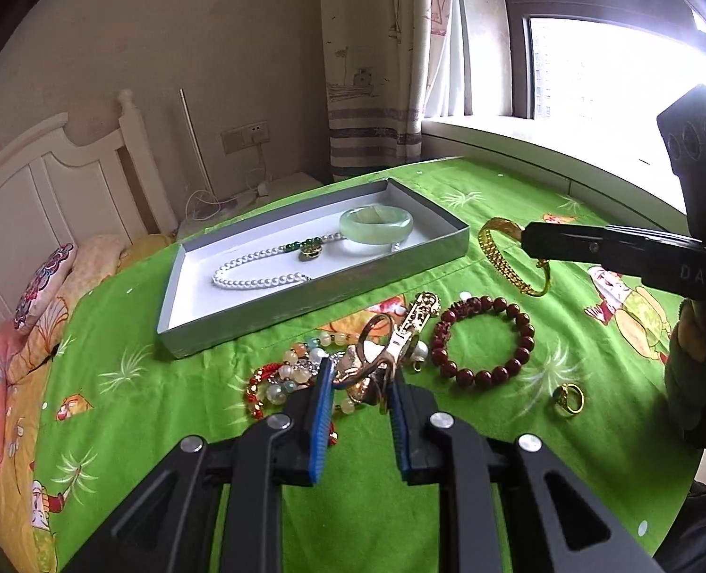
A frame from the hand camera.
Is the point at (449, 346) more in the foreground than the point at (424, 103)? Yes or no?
yes
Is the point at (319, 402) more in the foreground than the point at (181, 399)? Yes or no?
yes
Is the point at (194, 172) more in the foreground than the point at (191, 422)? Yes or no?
no
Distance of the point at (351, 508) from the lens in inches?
Around 4.7 inches.
